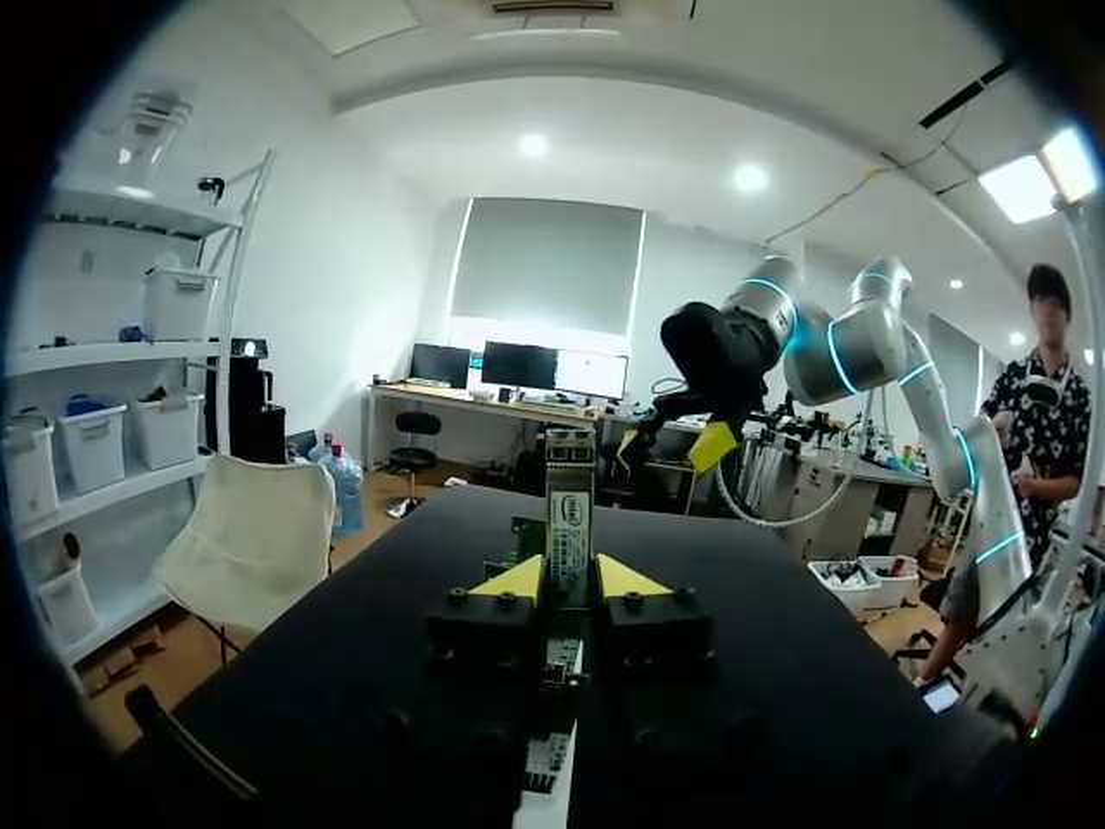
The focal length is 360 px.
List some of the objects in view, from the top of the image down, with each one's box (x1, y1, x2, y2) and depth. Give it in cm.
grey window blind: [451, 199, 642, 335], 294.8 cm
computer monitor: [482, 342, 558, 390], 291.8 cm
computer monitor: [409, 344, 471, 389], 313.1 cm
computer monitor: [554, 351, 628, 401], 295.4 cm
wooden desk: [363, 383, 599, 463], 252.5 cm
black stool: [385, 411, 442, 518], 206.6 cm
clear water bottle: [319, 444, 364, 535], 166.3 cm

